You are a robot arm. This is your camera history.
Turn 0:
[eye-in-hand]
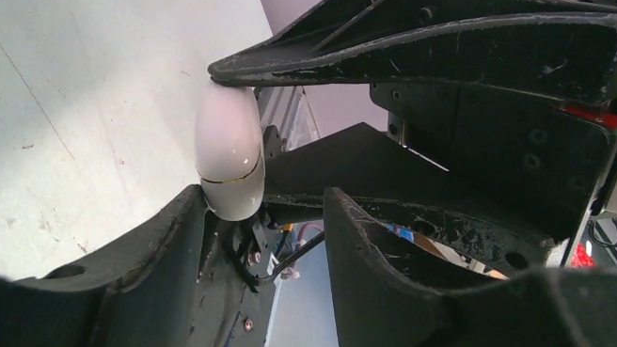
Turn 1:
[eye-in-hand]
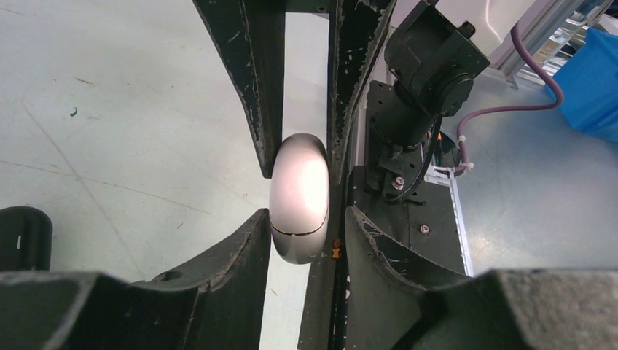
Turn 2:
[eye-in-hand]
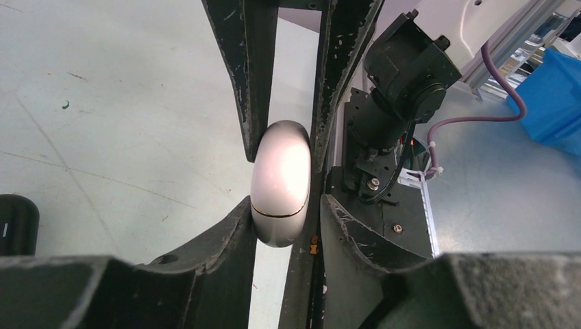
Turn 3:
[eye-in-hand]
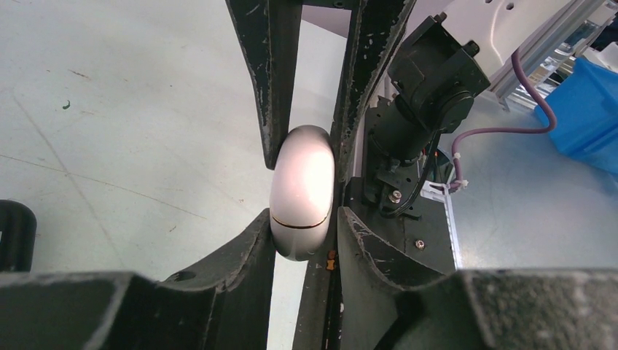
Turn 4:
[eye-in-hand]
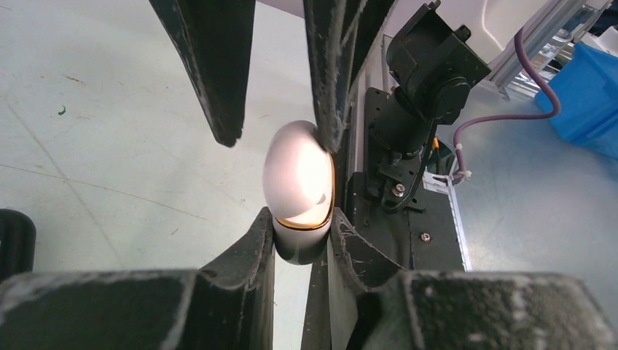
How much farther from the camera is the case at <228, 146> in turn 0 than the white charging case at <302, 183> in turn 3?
22mm
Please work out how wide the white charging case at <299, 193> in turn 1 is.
around 22mm
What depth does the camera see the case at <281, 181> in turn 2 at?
around 107mm
